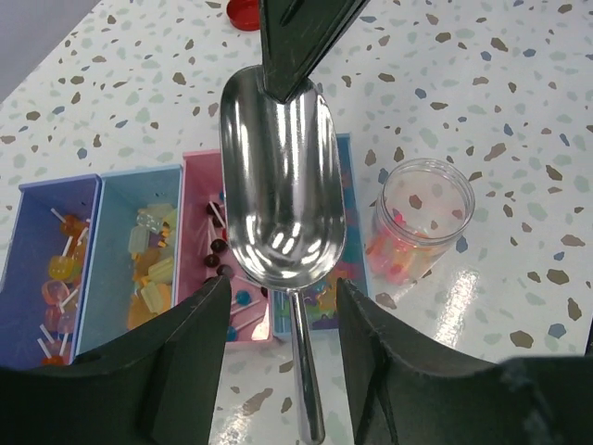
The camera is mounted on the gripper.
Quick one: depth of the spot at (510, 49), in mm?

437 mm

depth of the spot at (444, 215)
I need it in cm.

24.3 cm

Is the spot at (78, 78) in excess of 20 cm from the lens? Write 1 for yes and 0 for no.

1

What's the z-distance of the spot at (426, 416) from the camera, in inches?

2.0 in

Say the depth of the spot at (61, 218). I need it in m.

0.354 m

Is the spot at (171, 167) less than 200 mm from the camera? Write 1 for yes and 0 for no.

0

